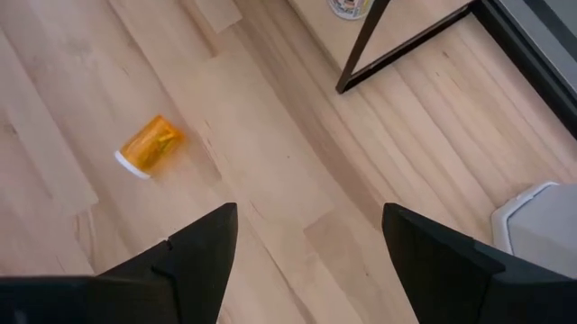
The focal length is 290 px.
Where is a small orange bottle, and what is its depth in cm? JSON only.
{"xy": [157, 139], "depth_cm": 33.0}
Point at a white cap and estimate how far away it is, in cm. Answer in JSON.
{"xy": [121, 158], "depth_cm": 31.3}
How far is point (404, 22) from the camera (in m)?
0.331
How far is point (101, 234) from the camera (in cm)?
34.7
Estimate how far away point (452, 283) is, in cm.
6.9
